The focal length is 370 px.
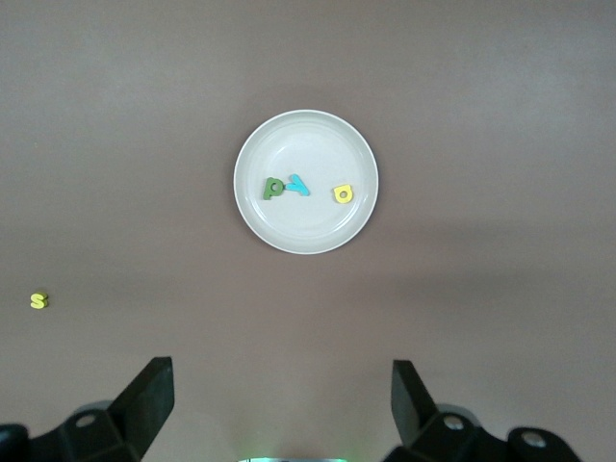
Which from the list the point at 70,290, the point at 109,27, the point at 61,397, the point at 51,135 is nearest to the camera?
the point at 109,27

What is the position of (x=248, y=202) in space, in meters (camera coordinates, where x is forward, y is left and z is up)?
(0.527, 0.087, 0.042)

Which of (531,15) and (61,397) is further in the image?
(61,397)

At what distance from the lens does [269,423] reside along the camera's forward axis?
0.631 m

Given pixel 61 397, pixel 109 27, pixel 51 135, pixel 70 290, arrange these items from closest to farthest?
pixel 109 27 < pixel 51 135 < pixel 70 290 < pixel 61 397

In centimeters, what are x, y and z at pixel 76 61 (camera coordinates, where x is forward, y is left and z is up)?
(49.1, 31.2, 22.8)

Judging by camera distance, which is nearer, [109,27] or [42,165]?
[109,27]

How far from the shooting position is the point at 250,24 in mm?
484

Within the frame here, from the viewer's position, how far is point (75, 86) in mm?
498

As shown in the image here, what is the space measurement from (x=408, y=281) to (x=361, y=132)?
0.771ft

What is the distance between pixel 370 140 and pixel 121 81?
347mm

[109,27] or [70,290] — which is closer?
[109,27]

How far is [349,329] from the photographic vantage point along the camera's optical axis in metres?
0.590

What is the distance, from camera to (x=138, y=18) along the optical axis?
480 millimetres

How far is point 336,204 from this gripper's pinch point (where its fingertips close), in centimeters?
39.0

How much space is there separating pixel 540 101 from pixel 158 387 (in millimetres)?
581

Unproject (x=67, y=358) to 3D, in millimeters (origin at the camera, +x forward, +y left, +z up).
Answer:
(597, 393, -204)

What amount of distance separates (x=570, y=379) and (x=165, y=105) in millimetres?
768

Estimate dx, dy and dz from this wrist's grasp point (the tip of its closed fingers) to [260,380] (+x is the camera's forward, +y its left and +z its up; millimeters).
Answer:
(447, 72, -184)

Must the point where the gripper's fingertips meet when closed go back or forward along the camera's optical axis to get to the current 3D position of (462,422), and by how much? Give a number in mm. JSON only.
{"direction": "back", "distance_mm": 61}

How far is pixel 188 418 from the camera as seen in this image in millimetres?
627

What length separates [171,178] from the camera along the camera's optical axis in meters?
0.530

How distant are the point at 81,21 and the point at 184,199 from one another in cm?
26.1

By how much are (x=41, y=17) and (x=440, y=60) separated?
524 millimetres

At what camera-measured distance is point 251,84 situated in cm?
50.2

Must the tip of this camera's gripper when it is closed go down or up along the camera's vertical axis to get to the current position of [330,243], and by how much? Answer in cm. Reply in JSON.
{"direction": "up", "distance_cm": 4.3}

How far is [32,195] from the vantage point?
1.749ft
